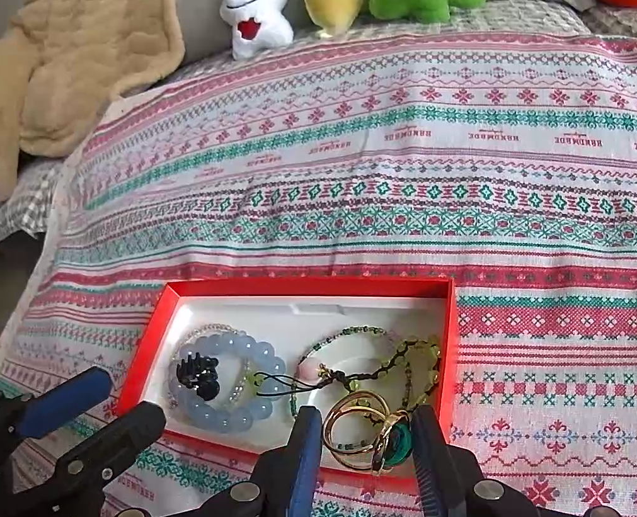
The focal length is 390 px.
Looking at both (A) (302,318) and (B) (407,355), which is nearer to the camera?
(B) (407,355)

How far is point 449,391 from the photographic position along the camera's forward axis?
0.15 meters

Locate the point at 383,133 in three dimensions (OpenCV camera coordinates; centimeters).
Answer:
(5.4, -11.1, 32.5)

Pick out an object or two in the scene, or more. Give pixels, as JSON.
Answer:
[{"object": "teal stone", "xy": [399, 444]}]

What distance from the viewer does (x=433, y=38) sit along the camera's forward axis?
0.36 meters

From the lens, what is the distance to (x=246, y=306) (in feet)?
0.74

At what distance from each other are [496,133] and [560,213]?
9.5 centimetres

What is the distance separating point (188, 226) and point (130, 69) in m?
0.63

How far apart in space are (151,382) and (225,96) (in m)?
0.36

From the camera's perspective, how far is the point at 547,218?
222mm

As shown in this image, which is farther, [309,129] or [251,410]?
[309,129]

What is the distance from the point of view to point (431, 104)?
314 millimetres

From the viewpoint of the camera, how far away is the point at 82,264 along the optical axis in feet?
1.35

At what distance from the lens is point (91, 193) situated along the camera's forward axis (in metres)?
0.56

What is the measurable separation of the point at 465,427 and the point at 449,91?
28.3 cm

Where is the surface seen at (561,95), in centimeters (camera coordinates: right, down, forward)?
(20.3, -15.4, 27.0)

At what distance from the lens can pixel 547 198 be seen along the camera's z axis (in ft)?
0.78
